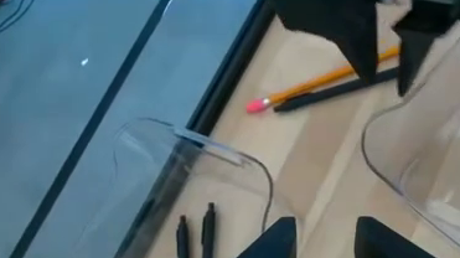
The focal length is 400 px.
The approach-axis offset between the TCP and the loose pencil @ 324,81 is 33.5 cm.
